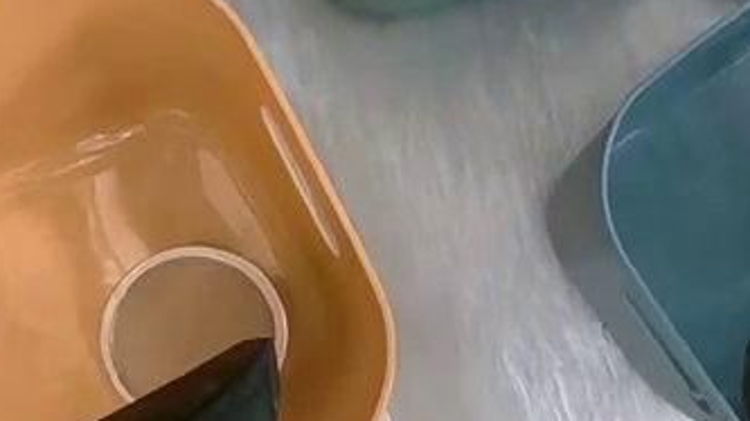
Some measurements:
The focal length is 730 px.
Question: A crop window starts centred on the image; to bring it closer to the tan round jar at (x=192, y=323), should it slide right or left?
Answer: Left.

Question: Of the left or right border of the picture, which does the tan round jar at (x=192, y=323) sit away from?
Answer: Right.

